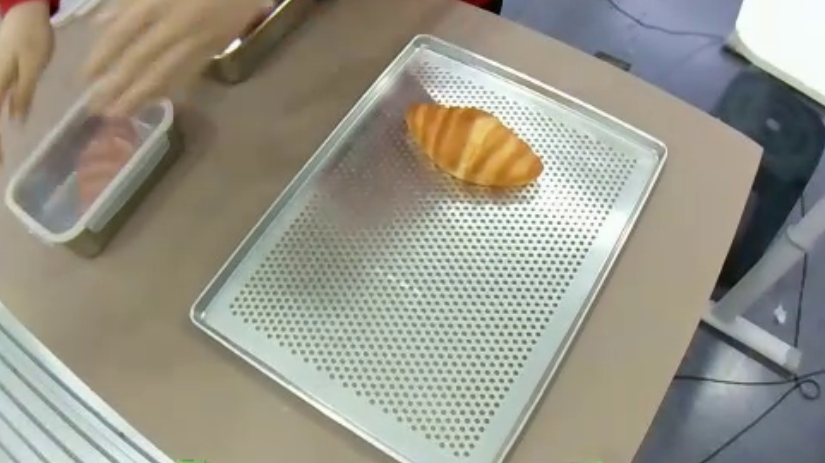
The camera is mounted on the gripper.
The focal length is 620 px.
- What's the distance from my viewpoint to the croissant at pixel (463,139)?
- That's 56.4 cm.
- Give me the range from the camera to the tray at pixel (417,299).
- About 55.5 cm from the camera.
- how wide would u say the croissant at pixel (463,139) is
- That'd be about 6.7 cm.
